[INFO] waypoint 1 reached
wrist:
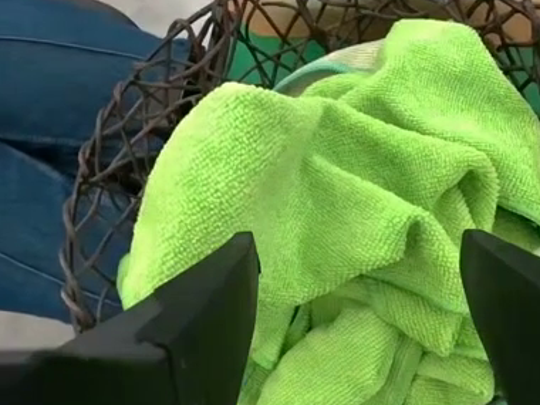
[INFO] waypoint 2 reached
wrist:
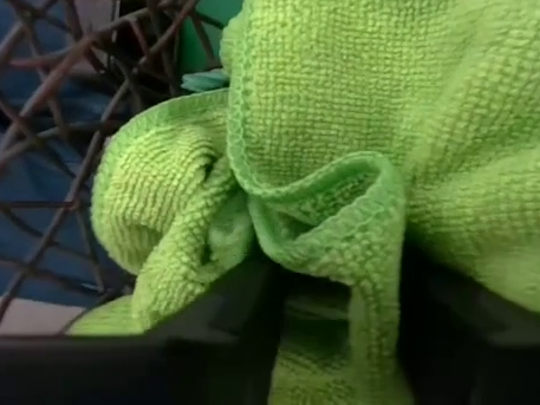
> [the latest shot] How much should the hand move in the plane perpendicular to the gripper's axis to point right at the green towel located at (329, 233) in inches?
The offset is 0.2 inches left and 0.9 inches up.
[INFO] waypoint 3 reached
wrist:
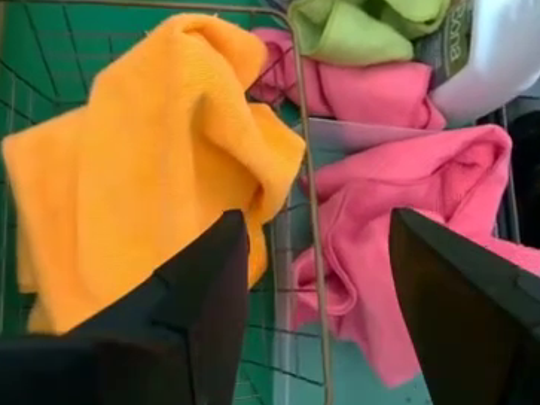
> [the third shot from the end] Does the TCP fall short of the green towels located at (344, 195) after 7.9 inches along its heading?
No.
